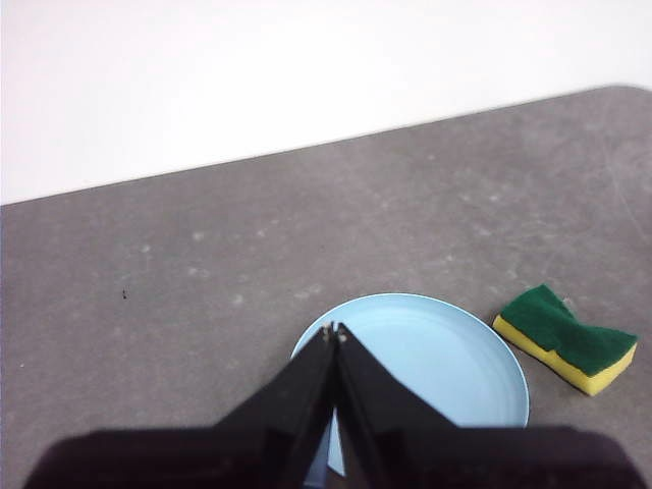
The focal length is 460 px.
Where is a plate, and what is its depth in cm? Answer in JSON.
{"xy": [433, 345], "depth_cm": 44.9}
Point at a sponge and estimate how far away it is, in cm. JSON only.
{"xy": [589, 356], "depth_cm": 40.3}
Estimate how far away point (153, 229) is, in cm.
63.3
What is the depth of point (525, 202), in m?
0.67
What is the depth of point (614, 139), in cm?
82.5
